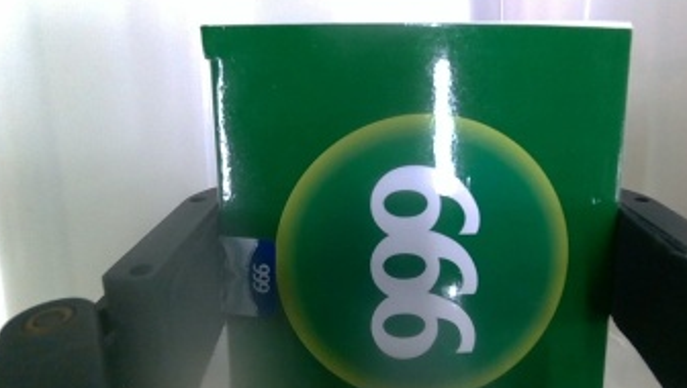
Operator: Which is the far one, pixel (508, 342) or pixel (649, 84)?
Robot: Pixel (649, 84)
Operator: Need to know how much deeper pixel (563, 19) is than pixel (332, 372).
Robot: 12.7 cm
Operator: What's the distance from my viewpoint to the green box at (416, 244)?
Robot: 7.7 cm
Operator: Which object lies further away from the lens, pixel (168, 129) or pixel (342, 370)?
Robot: Pixel (168, 129)
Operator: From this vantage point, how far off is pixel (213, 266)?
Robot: 8.3 cm
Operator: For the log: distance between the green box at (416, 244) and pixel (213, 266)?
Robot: 3.7 cm
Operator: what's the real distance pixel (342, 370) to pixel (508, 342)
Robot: 3.1 cm
